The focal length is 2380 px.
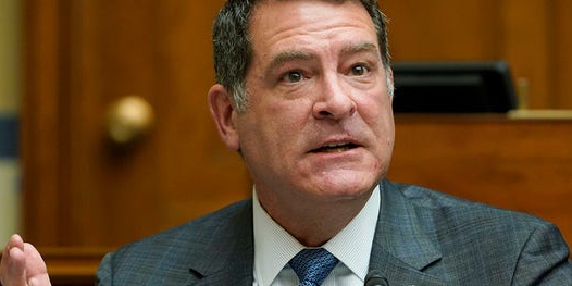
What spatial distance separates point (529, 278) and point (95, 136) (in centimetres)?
475

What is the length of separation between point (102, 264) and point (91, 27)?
406 cm

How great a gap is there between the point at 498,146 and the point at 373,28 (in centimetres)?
119

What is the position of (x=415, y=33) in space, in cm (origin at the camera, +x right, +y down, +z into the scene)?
(50, -42, 917)

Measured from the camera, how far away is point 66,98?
29.8 ft

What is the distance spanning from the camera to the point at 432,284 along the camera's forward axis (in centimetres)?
461

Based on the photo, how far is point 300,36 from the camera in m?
4.73

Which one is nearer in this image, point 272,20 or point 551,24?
point 272,20

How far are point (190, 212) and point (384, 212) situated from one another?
4018 mm

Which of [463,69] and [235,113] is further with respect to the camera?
[463,69]

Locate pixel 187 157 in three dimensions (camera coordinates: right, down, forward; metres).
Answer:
(-0.37, 0.05, 9.03)

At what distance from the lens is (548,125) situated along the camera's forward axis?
19.8 feet

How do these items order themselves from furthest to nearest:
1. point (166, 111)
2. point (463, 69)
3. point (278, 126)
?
point (166, 111), point (463, 69), point (278, 126)

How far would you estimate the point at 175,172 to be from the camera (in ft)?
29.7

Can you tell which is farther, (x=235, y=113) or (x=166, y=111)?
(x=166, y=111)

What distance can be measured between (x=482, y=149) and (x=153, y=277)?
1334 millimetres

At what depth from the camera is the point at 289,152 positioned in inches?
184

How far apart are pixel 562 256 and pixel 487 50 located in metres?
4.62

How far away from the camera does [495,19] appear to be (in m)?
9.17

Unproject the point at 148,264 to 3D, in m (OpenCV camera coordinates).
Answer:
(-0.29, 0.26, 5.03)

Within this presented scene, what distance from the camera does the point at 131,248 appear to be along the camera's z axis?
5127mm

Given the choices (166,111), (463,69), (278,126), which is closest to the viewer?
(278,126)

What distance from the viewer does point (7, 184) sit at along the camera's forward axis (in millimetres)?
9235
